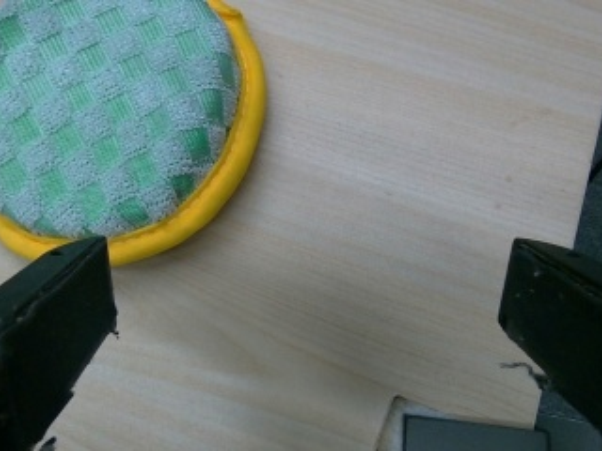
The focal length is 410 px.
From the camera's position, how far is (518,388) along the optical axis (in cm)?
14.1

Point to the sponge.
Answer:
(104, 123)

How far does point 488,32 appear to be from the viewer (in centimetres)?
17.6

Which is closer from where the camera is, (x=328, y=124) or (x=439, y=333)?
(x=439, y=333)

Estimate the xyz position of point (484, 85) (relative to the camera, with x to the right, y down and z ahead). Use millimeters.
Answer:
(74, -57, 170)

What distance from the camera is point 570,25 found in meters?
0.18

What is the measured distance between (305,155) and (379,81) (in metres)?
0.04

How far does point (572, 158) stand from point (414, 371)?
3.94 inches

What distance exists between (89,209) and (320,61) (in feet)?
0.36

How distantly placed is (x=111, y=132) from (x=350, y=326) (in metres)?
0.11

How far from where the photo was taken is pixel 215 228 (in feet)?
0.51

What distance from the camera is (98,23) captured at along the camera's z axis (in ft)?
0.47

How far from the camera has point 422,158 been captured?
162 millimetres

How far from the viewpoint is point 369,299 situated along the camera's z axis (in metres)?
0.15

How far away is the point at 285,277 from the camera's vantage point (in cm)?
15.0

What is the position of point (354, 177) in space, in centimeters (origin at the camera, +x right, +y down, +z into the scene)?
(2.0, -1.9, 16.0)

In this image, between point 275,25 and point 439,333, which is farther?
point 275,25
